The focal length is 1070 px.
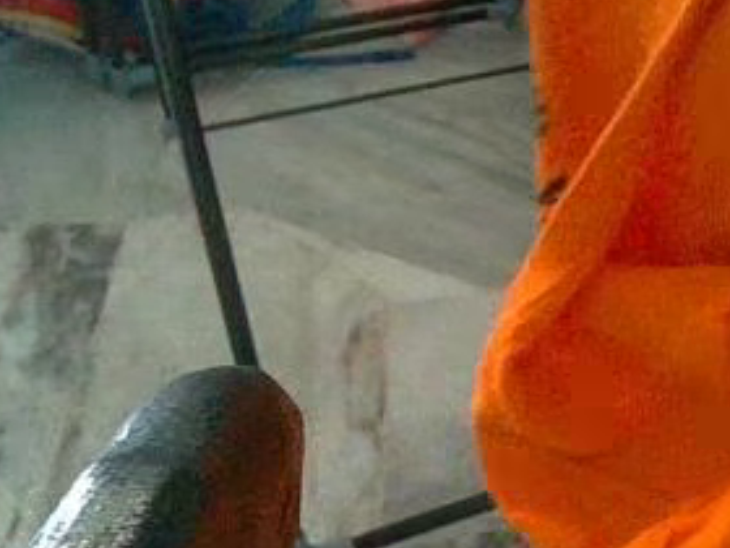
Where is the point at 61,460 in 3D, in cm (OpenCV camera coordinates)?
(-27.0, 17.0, 100.4)

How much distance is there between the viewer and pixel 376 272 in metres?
1.163

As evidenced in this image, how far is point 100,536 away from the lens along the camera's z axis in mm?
70

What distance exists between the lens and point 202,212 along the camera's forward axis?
77.9 centimetres

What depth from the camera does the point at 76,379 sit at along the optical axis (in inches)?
42.24

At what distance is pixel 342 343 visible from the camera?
1.091m

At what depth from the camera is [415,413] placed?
1021 millimetres

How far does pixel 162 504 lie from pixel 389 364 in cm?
99.9

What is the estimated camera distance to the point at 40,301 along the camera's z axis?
1.152 m

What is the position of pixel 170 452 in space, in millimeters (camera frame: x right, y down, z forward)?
(-14, 13, 78)

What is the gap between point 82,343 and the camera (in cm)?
110.6

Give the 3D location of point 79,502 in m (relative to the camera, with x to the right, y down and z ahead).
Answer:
(-0.019, 0.015, 0.074)

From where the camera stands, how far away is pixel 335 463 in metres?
0.983

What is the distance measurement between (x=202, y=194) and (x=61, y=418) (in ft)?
1.203
